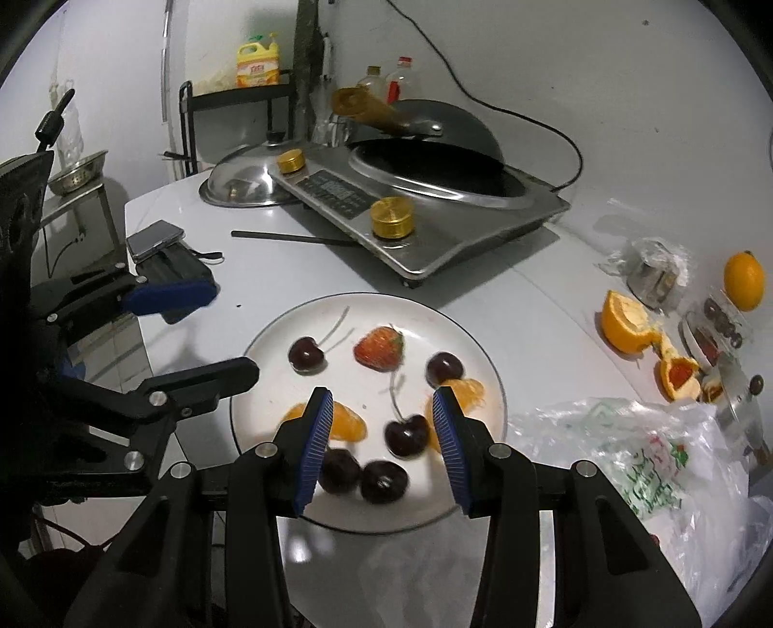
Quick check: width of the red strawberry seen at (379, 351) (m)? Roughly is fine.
Around 0.04 metres across.
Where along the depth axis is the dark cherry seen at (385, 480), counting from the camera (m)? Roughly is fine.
Its depth is about 0.15 metres.
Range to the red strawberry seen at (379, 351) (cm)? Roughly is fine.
The depth is 21 centimetres.
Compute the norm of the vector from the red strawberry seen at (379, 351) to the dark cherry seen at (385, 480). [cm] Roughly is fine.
Best guess: 9 centimetres.
